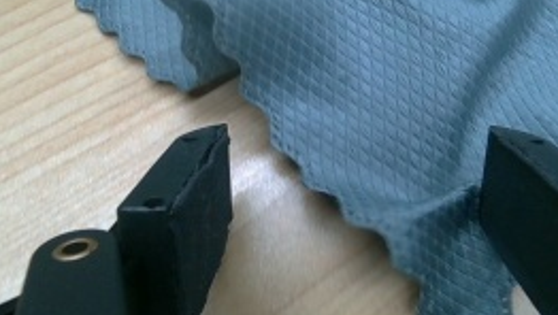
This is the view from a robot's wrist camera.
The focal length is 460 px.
Distance of point <514, 218> from the lens, in inches?
3.0 inches
How far does the camera sit from point <165, 13>, in inches?
4.9 inches
How far apart, point to point, are point <220, 228> and point <165, 13>, in inches?
2.6 inches
How far off is point <497, 81> from point <495, 60>, in inches?
0.2 inches
